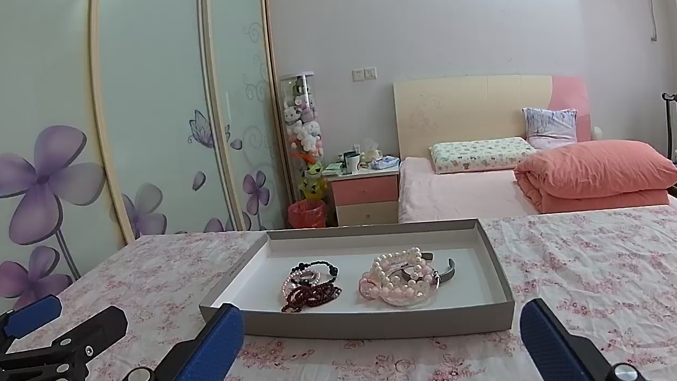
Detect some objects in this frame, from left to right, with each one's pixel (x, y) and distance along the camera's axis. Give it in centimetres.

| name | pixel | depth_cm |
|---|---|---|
| red trash bin | [303, 213] | 212.6 |
| pink and white nightstand | [366, 196] | 216.8 |
| pearl bracelet | [405, 278] | 39.2 |
| gray shallow box | [479, 298] | 33.8 |
| green patterned pillow | [504, 153] | 188.4 |

